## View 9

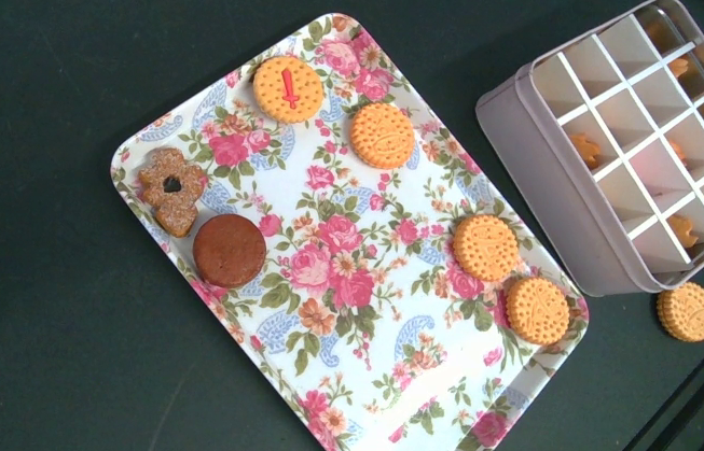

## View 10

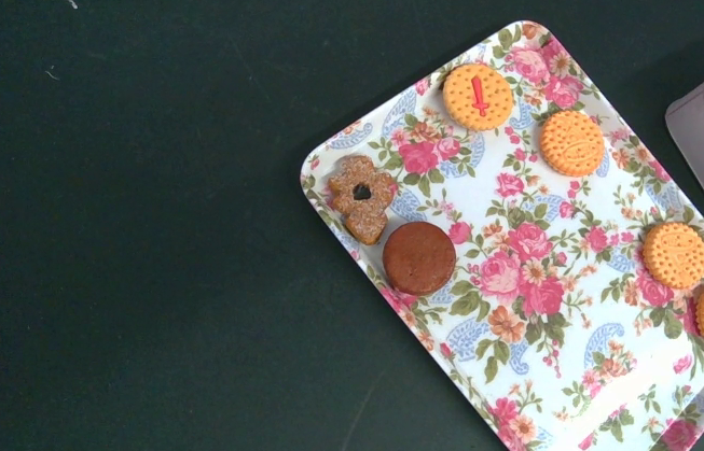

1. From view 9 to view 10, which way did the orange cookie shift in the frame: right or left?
Right.
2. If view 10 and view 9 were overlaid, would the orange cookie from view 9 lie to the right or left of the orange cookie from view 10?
Left.
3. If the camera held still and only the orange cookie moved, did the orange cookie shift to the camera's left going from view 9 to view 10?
No.
